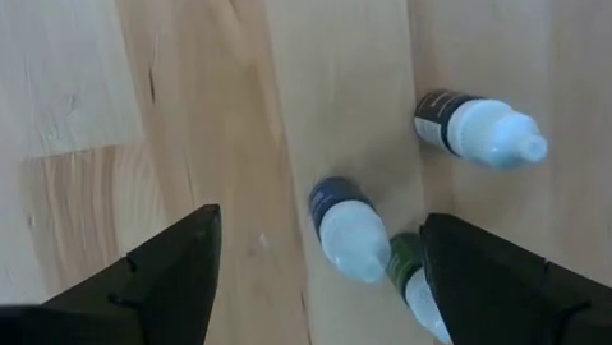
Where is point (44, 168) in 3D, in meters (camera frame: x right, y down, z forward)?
(-0.083, -0.001, 0.126)

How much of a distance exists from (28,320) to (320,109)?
107 millimetres

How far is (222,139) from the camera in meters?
0.131

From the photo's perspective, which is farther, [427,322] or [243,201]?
[243,201]

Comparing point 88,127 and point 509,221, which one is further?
point 509,221

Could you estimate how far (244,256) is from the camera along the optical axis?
5.64 inches

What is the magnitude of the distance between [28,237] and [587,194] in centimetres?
19.4

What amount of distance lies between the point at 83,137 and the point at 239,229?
0.058 metres

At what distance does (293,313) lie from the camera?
152 millimetres

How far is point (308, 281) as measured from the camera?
0.489 feet

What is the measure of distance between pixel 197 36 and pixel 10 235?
0.291 ft

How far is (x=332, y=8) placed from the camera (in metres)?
0.125

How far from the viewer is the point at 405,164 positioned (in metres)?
0.142

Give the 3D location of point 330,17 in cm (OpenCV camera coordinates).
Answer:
(0.7, -4.8, 12.5)

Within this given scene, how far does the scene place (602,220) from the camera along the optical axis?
0.517 ft

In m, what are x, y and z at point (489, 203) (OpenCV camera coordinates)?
(0.065, 0.011, 0.150)

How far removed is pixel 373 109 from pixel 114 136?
0.272ft

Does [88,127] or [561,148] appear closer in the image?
[88,127]

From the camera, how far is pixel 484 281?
0.080 metres

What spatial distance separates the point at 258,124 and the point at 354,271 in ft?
0.185

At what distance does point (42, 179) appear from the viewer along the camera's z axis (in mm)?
127
